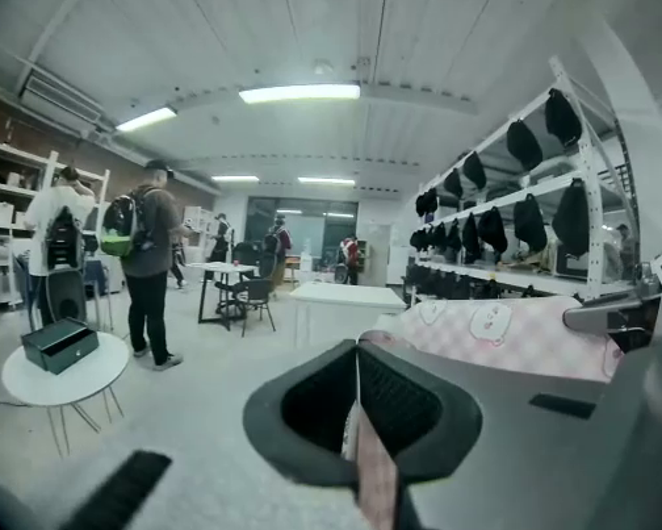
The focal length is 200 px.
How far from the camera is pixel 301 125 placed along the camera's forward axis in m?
2.58

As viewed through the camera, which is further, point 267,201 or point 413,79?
point 267,201

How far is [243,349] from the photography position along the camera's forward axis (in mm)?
1942

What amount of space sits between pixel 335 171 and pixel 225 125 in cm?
216.3

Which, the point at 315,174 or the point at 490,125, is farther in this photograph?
the point at 315,174

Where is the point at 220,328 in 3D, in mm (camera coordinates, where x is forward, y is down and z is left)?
(2300, 790, 1368)

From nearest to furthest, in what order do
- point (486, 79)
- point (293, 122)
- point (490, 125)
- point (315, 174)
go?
1. point (486, 79)
2. point (490, 125)
3. point (293, 122)
4. point (315, 174)

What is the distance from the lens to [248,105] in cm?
212.4

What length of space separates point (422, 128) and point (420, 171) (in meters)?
1.35

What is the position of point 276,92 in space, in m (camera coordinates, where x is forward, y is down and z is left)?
(1.475, -1.613, 0.564)

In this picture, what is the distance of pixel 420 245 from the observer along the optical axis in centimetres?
201.8

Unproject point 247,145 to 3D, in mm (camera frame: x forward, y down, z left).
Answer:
(3239, -2198, 1619)

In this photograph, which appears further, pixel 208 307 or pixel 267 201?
pixel 267 201

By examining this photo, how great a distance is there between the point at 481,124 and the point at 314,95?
2.22 meters

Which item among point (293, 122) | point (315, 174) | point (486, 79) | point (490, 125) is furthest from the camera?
point (315, 174)

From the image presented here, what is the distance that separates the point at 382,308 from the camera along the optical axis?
133.4cm

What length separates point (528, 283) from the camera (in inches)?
23.11

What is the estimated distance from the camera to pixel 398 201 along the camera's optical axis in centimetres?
386.3

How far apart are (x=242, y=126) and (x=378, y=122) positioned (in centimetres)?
214.6

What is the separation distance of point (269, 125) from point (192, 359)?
3.19 metres

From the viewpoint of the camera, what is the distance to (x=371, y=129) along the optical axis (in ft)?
8.26

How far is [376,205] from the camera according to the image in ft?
12.86

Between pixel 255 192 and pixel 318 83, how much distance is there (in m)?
3.30
